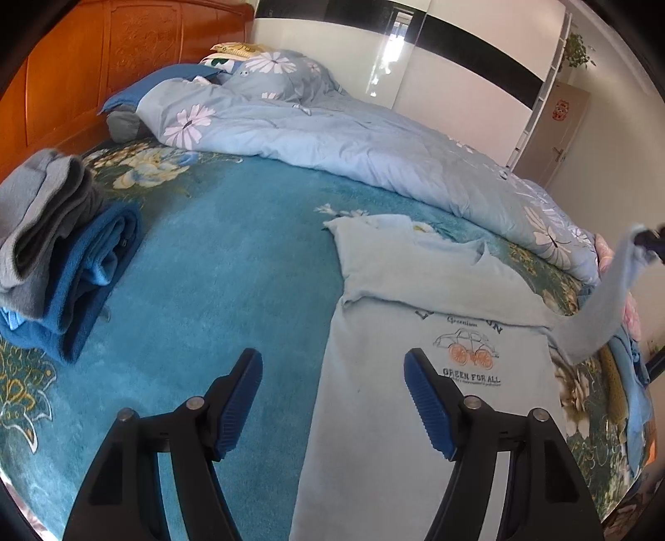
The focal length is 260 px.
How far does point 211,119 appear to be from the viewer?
445 mm

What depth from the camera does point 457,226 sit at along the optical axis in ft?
1.520

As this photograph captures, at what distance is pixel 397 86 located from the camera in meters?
1.243

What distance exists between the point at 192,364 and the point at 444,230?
446mm

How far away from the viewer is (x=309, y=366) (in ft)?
0.696

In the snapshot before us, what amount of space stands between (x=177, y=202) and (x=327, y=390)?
1.113ft

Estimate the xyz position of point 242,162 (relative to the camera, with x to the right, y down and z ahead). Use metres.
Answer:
(-0.175, -0.245, 0.442)

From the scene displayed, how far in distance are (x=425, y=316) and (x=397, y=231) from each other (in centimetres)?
14.5

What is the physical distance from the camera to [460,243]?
42.0 cm

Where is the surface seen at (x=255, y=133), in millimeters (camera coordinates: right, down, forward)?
(-155, -311, 437)

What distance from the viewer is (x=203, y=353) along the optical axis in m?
0.192

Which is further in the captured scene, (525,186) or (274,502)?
(525,186)

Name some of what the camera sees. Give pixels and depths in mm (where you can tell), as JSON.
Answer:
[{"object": "bed", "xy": [216, 258], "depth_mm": 268}, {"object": "headboard", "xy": [83, 75]}, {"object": "pale blue shirt", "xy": [416, 416]}]

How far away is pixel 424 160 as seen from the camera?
1.730 feet

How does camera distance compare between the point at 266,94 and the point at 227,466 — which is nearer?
the point at 227,466

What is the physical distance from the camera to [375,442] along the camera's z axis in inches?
6.65

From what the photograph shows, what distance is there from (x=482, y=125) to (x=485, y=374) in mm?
1861

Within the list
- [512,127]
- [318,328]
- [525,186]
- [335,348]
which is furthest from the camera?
[512,127]
